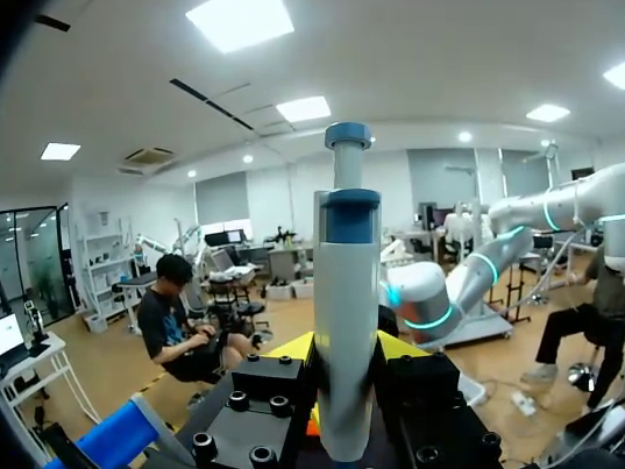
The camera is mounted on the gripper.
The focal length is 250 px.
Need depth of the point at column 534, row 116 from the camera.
2.4 metres
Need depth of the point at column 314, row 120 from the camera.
3.3 metres
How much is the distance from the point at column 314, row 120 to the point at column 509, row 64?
2.7 metres
